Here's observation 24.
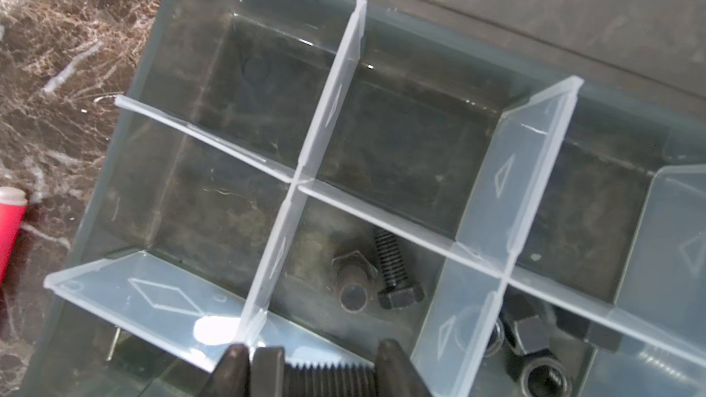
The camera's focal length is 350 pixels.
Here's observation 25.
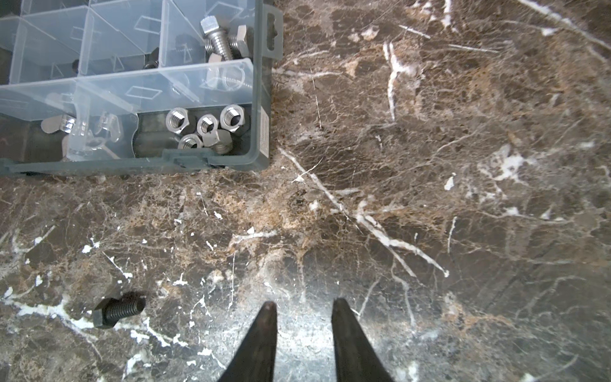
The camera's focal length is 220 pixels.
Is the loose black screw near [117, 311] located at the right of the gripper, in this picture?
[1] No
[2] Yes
1
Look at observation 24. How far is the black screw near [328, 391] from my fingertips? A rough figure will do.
1 cm.
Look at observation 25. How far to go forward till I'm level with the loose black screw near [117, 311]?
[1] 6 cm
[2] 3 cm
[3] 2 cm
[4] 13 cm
1
